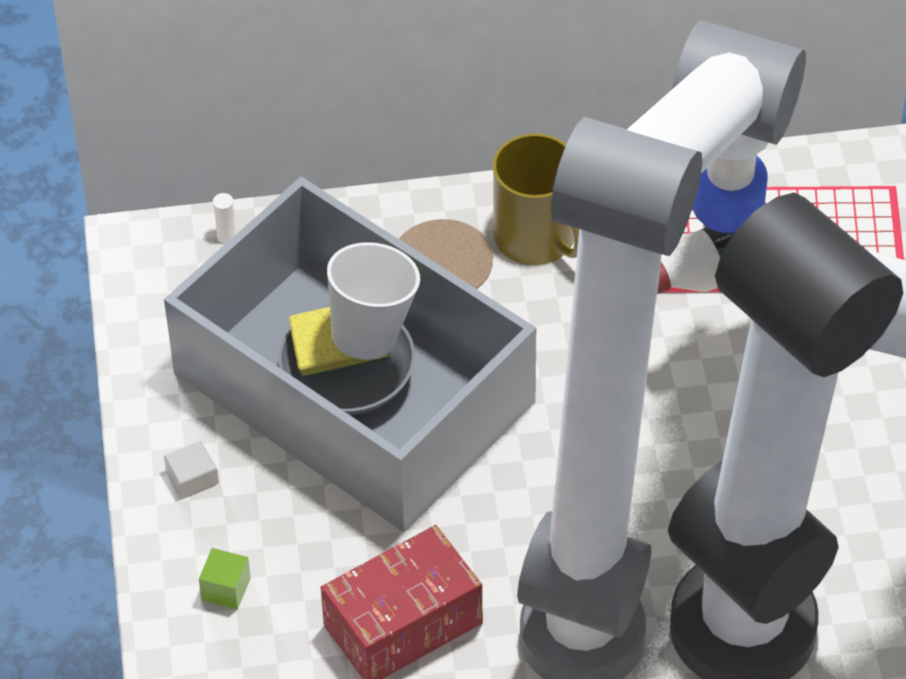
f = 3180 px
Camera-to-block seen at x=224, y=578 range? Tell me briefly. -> Maybe 297 cm.
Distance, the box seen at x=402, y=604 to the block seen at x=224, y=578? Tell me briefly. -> They're about 18 cm apart.
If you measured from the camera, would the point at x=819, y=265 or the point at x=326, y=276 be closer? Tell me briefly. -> The point at x=819, y=265 is closer to the camera.
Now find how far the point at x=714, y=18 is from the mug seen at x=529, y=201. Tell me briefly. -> Roughly 50 cm in a straight line.
